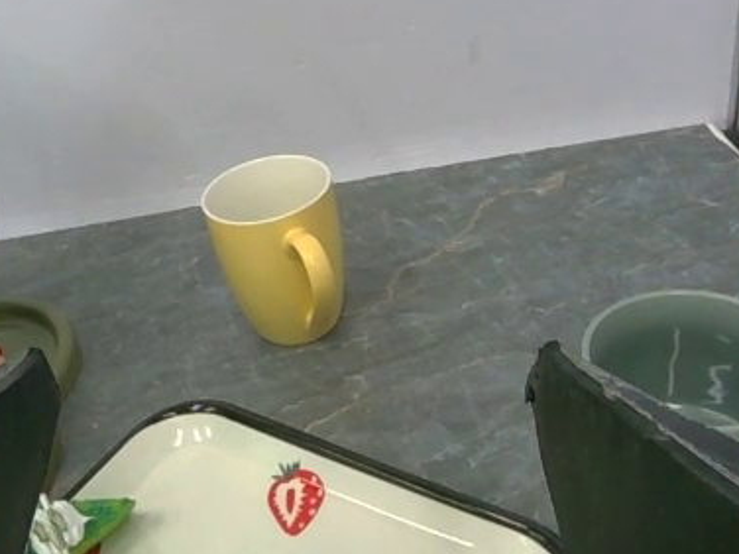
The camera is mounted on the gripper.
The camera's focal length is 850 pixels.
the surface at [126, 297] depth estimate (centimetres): 61.9
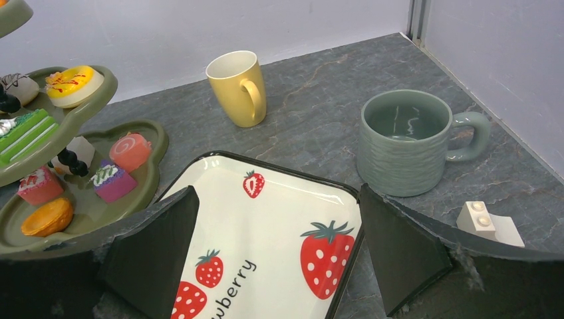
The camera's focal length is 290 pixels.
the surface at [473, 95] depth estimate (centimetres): 48.7
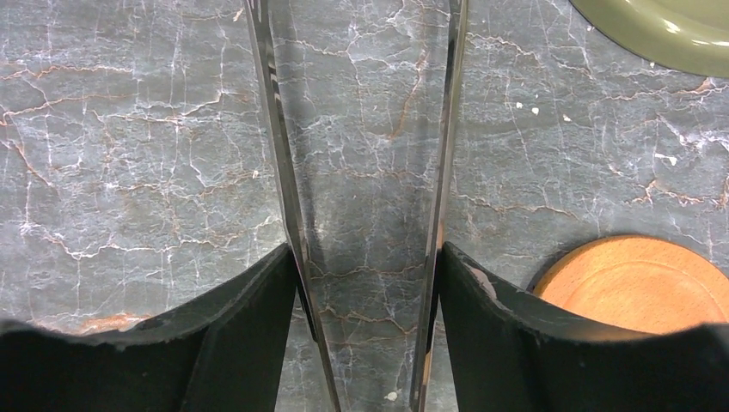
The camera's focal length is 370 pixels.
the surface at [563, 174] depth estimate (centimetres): 15.4
